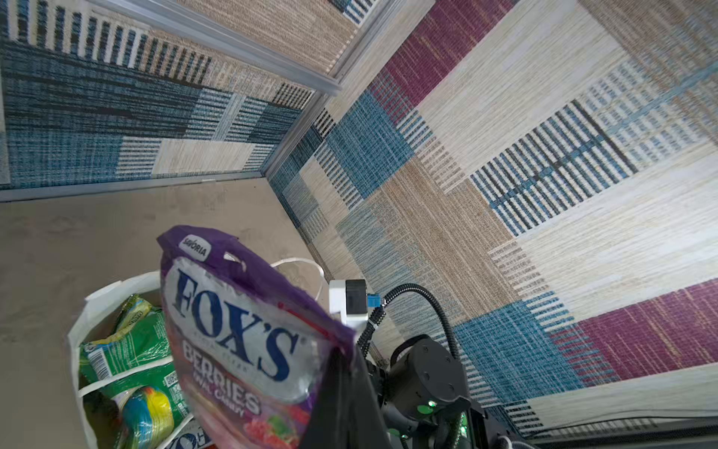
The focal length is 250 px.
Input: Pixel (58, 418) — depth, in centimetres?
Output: About 33.2 centimetres.
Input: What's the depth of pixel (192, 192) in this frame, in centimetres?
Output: About 64.9 centimetres.
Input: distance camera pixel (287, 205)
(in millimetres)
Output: It's 908 millimetres away.
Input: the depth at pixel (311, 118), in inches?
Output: 29.9 inches.
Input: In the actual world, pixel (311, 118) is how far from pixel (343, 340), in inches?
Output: 29.6 inches
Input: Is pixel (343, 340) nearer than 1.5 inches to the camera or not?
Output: nope
